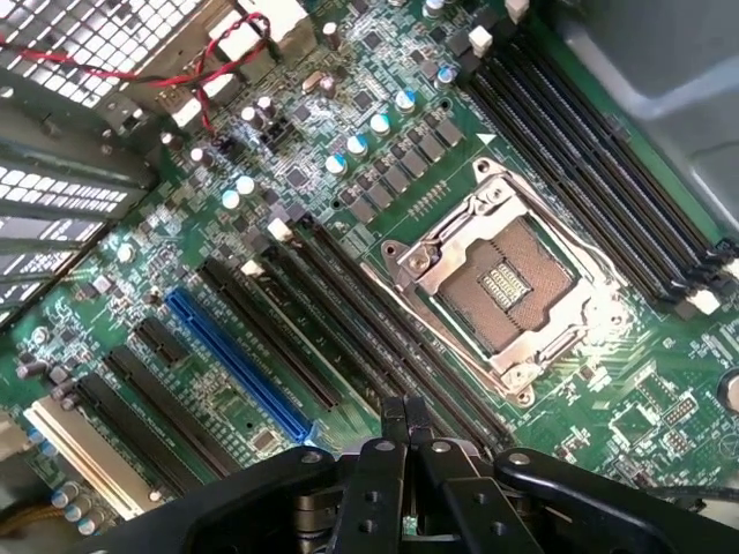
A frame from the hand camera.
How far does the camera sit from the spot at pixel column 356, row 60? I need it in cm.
About 20.3 centimetres from the camera.
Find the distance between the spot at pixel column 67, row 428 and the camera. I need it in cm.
I'd say 20.6 centimetres.
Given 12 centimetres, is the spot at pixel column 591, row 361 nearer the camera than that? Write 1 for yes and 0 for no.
0
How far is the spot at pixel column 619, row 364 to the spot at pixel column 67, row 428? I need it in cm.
Around 25.7 centimetres.
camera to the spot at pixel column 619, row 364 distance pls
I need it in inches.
The depth is 8.3 inches.
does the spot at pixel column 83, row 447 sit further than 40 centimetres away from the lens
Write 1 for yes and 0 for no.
0
